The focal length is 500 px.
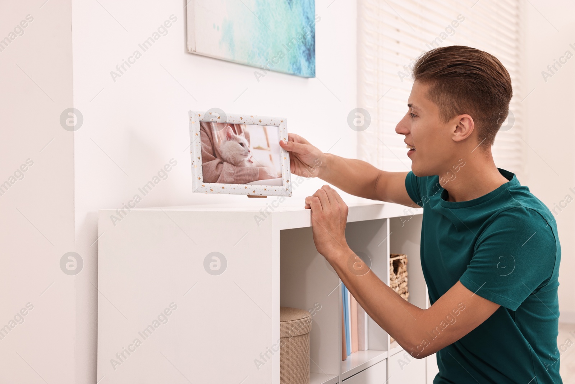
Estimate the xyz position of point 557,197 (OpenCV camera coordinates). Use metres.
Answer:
(1.46, 0.03, 2.68)

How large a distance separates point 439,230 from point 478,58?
40 centimetres

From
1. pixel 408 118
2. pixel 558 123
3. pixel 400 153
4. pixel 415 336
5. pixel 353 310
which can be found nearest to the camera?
pixel 415 336

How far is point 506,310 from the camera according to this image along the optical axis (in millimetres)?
1034

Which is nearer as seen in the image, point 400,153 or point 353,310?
point 353,310

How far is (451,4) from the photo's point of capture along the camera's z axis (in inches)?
98.7

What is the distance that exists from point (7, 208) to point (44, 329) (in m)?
0.30

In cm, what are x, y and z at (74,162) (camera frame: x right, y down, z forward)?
(-46, -6, 106)

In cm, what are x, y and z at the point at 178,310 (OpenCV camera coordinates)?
(-22, 24, 101)

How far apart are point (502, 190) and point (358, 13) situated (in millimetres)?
1178

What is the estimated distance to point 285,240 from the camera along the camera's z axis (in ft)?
4.37

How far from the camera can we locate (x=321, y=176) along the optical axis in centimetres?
137

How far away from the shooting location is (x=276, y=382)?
929 mm

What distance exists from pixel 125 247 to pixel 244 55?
26.8 inches

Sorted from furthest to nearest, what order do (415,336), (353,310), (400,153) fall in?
(400,153)
(353,310)
(415,336)

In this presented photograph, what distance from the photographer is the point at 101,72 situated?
1124 mm

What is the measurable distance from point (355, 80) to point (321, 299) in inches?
41.2

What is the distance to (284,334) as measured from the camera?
1098mm

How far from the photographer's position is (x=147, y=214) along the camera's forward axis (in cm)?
104

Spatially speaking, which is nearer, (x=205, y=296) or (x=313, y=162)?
(x=205, y=296)

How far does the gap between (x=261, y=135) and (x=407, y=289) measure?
80 centimetres

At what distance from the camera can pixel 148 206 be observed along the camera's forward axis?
48.3 inches

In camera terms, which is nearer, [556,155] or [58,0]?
[58,0]
